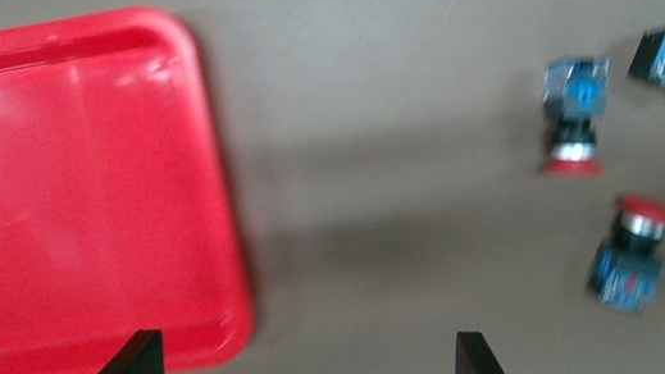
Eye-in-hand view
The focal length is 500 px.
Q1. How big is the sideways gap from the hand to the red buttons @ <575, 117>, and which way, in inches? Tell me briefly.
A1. 6.6 in right.

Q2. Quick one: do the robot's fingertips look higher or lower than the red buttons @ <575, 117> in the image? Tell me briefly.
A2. The robot's fingertips are lower in the image.

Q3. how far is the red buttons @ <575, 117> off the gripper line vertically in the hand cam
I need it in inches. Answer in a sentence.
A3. Moving 2.8 in up aligns it.

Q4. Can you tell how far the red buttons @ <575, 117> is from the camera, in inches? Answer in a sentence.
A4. That's 13.2 in.

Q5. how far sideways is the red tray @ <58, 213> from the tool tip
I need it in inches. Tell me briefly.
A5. Around 8.3 in left.

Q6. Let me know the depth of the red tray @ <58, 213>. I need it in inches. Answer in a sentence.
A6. It's about 15.0 in away.

